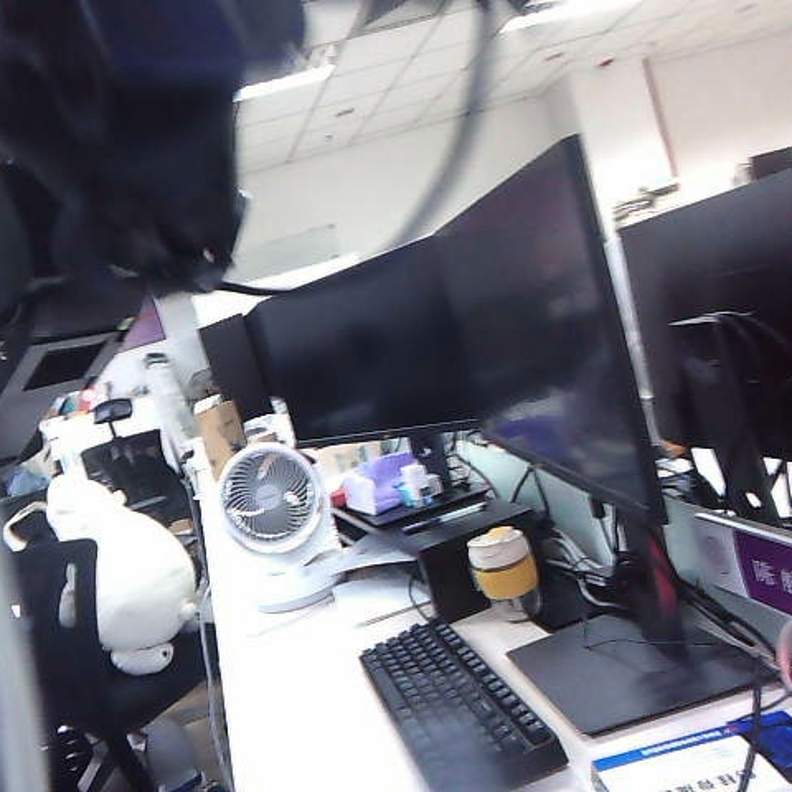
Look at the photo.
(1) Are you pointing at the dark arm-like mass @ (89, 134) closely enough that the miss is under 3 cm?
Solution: no
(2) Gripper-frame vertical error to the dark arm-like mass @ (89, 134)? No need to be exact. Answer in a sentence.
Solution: The TCP, moving up or down in the gripper's frame to center on the dark arm-like mass @ (89, 134), needs to go 2 in up.
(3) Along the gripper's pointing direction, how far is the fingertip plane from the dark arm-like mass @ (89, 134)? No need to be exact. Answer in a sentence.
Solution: Measured along the approach axis, the fingertips are short of the dark arm-like mass @ (89, 134) by 4 in.
